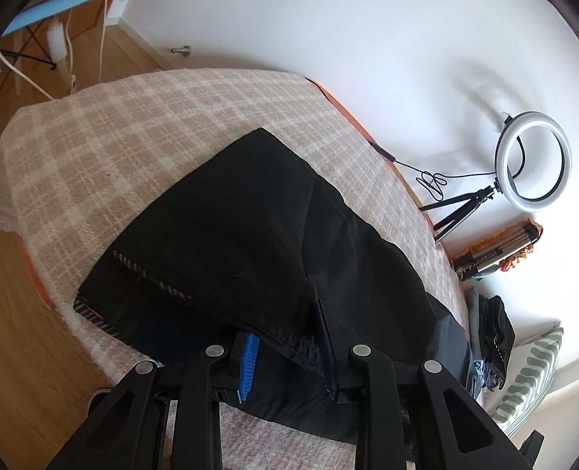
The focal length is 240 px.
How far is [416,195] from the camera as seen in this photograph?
1.885ft

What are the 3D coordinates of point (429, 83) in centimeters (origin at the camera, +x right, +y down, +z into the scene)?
(33.1, -36.4, 40.5)

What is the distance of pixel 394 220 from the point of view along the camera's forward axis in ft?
1.160

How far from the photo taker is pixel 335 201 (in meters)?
0.231

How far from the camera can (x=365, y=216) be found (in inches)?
11.52

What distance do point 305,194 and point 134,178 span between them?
13.7 cm

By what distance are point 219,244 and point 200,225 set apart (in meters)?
0.018

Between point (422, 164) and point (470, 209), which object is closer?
point (470, 209)

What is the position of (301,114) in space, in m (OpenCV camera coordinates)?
(0.019, -0.183, 0.327)

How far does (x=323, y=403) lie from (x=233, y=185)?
0.164m

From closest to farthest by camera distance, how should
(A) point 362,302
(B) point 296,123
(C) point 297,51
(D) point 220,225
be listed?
1. (D) point 220,225
2. (A) point 362,302
3. (B) point 296,123
4. (C) point 297,51

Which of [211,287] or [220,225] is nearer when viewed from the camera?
[211,287]

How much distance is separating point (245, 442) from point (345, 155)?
0.367 meters

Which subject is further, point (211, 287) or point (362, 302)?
point (362, 302)

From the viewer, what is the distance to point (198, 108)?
19.9 centimetres

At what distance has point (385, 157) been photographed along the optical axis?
20.65 inches

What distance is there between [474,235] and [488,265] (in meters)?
0.099

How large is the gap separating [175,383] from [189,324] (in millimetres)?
53

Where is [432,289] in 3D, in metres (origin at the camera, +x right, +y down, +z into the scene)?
(0.250, 0.093, 0.354)

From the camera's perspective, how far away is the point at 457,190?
1.656ft

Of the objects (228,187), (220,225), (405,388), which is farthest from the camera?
(228,187)

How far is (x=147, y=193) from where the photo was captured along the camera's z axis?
133 millimetres

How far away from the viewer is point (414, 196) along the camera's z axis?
1.821ft
